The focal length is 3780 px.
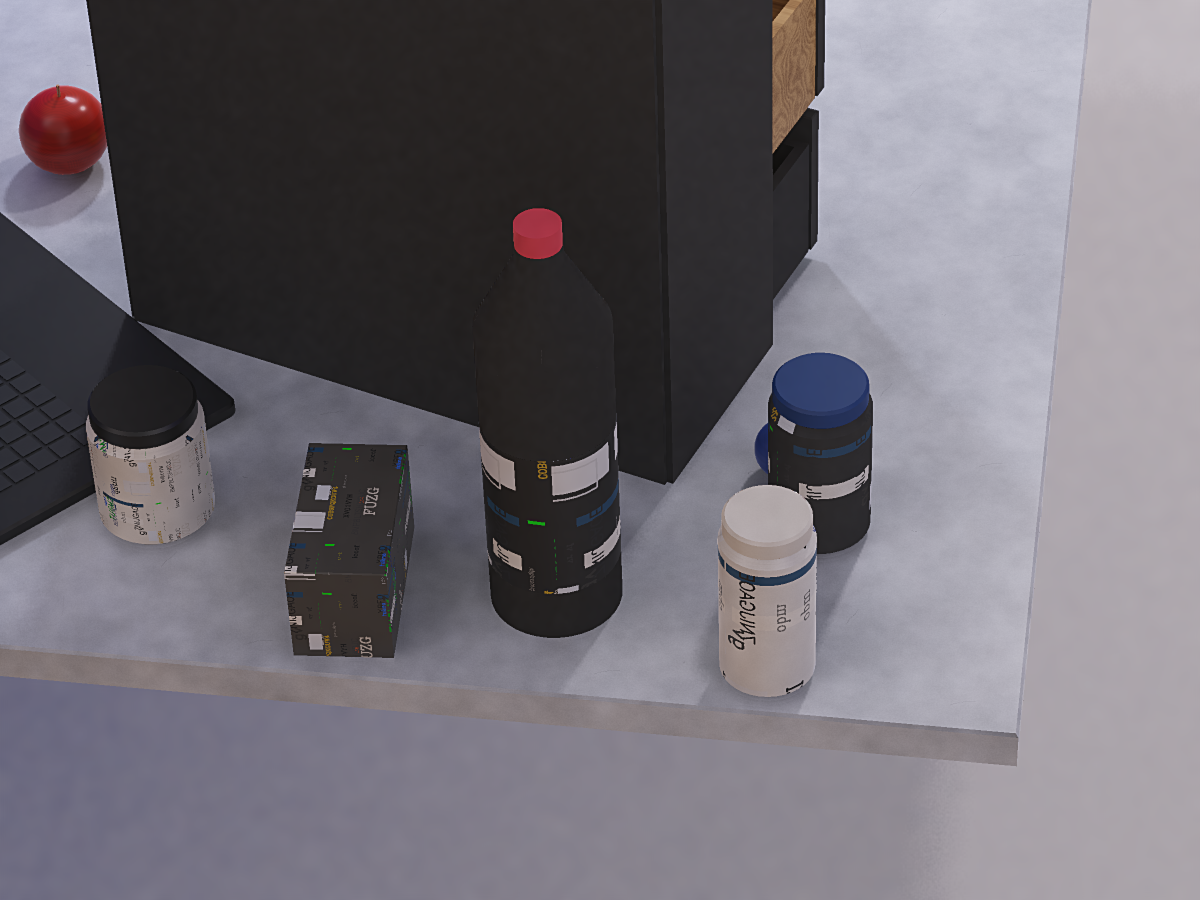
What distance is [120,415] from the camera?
251.2 centimetres

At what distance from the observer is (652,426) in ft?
8.418

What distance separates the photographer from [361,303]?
2624 millimetres

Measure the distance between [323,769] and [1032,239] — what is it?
3.733 feet

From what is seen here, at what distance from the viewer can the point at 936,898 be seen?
137.72 inches

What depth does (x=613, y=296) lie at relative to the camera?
2.506m

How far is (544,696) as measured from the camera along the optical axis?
245.0 centimetres

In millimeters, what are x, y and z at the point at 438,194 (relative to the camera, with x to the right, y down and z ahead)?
(-108, -170, 2523)

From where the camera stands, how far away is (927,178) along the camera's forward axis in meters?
2.846

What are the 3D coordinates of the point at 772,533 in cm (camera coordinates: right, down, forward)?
(10.7, 5.2, 235.4)

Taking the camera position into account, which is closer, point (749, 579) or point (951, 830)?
point (749, 579)

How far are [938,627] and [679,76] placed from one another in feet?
1.320

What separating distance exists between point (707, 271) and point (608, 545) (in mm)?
211

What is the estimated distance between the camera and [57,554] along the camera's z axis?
8.407 feet

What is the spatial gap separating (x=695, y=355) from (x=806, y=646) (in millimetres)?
249

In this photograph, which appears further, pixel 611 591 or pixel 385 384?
pixel 385 384

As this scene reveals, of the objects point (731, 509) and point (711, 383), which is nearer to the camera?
point (731, 509)
